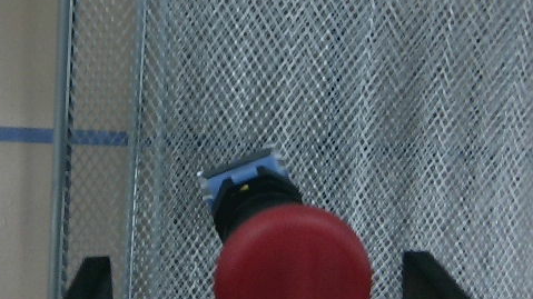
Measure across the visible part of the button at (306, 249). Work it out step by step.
Physical span ≈ 3.5 cm
Edge pixels: (217, 259), (362, 243)
Apparent span = √((362 - 217)² + (259 - 243)²) = 146 px
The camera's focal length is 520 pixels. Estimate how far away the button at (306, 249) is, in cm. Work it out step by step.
Depth = focal length × physical span / apparent span = 520 × 3.5 / 146 = 12.5 cm
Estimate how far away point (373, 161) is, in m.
0.32
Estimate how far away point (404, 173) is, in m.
0.32
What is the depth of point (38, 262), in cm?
35.1
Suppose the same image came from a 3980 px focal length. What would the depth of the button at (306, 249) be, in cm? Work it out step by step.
Depth = focal length × physical span / apparent span = 3980 × 3.5 / 146 = 95.4 cm
